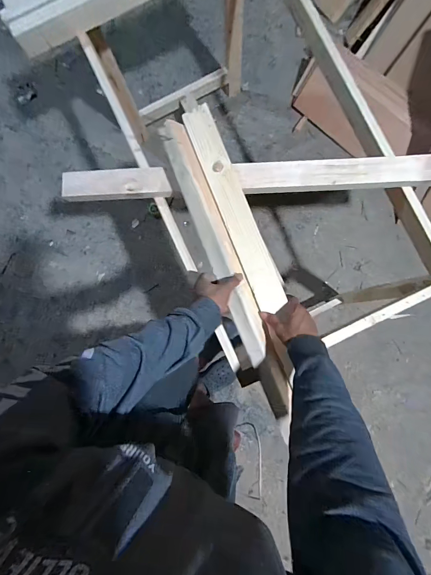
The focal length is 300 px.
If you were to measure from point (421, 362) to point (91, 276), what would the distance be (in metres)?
1.65

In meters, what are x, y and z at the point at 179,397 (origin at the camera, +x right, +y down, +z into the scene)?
(-0.086, 0.265, 0.722)

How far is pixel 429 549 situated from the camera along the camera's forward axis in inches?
50.09

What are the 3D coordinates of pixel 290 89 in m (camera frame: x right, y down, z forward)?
(0.369, -0.981, 1.492)

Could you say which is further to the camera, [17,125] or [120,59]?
[120,59]

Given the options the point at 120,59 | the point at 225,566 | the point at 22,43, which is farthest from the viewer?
the point at 120,59

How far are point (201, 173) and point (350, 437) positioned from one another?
556mm

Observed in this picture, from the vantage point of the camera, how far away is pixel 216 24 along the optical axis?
1.55 metres

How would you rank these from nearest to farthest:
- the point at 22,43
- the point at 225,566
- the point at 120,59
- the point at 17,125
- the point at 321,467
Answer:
the point at 225,566
the point at 321,467
the point at 22,43
the point at 17,125
the point at 120,59

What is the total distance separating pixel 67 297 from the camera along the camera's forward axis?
1482 mm

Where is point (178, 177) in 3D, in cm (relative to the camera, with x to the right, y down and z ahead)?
(-7.9, -23.5, 64.4)

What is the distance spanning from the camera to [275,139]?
1489 mm

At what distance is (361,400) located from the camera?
1.37m

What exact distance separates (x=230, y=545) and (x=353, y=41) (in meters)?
2.00

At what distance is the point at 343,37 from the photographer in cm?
152.3

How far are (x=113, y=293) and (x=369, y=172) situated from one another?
1.20m

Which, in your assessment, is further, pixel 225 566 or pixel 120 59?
pixel 120 59

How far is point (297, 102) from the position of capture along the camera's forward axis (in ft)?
4.82

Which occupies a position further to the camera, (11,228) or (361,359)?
(11,228)

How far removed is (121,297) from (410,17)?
1.74 m

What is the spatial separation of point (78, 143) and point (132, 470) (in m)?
1.61

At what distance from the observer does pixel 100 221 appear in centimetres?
153.3

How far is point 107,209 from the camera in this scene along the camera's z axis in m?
1.45
